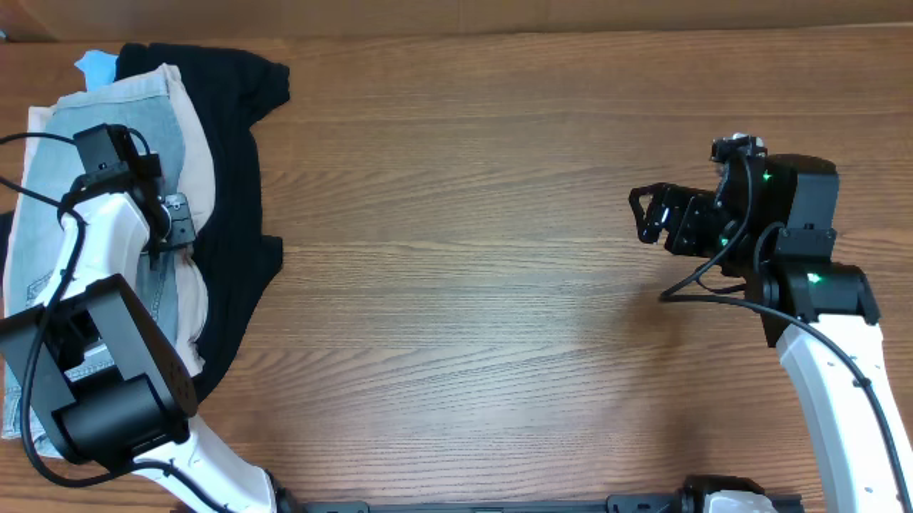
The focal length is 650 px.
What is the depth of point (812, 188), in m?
0.546
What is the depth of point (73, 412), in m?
0.474
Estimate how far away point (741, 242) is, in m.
0.624
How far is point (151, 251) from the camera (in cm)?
81.8
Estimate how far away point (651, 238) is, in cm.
69.8
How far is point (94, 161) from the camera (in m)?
0.700
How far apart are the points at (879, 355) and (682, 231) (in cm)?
22.6
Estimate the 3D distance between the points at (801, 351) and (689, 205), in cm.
20.3
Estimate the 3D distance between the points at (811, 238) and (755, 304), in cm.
8.0
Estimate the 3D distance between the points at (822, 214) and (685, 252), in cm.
15.3
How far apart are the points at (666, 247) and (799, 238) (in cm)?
14.3
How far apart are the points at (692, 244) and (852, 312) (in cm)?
19.6
